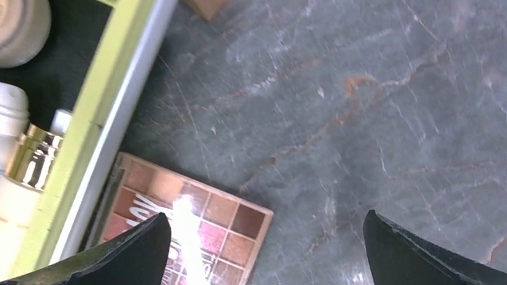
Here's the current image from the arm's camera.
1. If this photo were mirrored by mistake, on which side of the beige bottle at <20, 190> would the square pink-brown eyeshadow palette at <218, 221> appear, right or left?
left
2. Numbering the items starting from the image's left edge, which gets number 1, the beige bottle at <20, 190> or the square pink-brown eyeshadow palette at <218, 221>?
the beige bottle
